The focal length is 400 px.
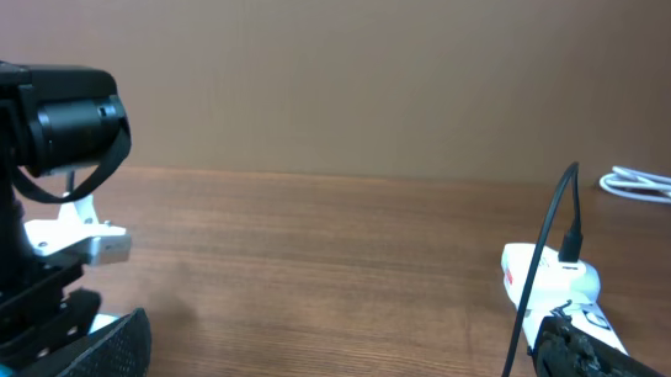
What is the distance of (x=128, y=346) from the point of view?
0.283 feet

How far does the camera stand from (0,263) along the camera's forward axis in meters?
0.228

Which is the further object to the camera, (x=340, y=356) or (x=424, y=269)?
(x=424, y=269)

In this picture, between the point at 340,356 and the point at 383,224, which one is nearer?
the point at 340,356

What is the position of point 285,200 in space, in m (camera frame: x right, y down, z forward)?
(-0.071, 0.017, 0.571)

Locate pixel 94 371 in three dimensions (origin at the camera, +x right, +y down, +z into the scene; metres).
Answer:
(-0.045, 0.034, 0.075)

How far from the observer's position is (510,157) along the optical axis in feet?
1.961

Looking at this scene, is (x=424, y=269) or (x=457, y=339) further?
(x=424, y=269)

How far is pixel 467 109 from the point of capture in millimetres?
575

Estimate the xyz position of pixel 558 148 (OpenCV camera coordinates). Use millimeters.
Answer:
(331, -59, 583)

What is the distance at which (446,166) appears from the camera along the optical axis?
2.028 ft

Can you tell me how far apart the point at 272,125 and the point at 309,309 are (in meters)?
0.339

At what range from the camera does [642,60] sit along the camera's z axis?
1.691 feet

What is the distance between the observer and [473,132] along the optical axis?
0.589 metres

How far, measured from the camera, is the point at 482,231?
1.618ft

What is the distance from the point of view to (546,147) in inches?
22.99

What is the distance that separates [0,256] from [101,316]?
0.473ft

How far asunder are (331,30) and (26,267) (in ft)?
1.467

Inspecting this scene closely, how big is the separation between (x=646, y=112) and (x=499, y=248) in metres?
0.313

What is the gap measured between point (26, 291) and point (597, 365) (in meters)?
0.282

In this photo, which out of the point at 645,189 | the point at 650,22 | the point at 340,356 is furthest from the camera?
the point at 645,189

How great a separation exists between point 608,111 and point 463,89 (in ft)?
0.675

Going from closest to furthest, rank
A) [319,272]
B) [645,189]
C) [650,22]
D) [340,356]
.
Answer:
[340,356], [319,272], [650,22], [645,189]
